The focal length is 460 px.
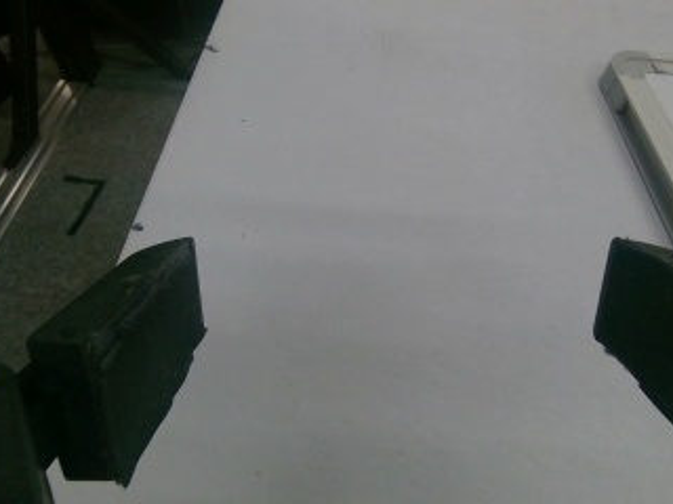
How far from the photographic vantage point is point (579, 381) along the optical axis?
0.148 m

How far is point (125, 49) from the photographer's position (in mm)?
1443

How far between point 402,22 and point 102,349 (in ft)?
0.901

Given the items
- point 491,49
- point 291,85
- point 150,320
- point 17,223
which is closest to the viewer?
point 150,320

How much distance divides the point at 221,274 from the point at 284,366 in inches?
1.67

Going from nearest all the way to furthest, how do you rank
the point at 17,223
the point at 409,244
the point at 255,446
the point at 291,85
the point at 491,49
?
the point at 255,446
the point at 409,244
the point at 291,85
the point at 491,49
the point at 17,223

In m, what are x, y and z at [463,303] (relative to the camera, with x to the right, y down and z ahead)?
(0.046, 0.019, 0.163)

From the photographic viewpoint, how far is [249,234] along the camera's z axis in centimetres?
17.7

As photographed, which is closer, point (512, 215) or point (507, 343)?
point (507, 343)

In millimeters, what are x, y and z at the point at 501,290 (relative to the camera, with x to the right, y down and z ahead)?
(61, 14, 167)

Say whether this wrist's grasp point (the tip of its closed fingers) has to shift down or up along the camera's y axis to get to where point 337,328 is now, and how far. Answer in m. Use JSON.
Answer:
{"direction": "down", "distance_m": 0.024}

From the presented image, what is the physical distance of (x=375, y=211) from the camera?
18.7cm

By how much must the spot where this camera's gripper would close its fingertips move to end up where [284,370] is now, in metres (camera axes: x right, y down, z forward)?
(-0.030, 0.036, 0.034)

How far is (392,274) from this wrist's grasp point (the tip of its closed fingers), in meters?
0.059

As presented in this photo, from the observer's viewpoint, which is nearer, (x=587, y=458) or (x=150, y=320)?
(x=150, y=320)

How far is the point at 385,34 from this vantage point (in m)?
0.267

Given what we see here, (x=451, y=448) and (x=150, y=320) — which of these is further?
(x=451, y=448)

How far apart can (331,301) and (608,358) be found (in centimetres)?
9.8

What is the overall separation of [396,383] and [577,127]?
168 mm

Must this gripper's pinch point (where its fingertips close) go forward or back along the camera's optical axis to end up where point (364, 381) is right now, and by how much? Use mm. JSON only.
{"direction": "forward", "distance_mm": 33}

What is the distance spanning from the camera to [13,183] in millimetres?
1091

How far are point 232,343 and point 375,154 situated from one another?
10.7 centimetres

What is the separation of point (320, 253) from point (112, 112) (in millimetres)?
1304

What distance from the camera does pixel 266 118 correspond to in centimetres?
21.7

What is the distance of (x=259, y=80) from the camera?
234mm

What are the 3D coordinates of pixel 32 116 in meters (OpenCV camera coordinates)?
(-0.742, -0.332, 1.133)

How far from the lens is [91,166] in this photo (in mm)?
1135
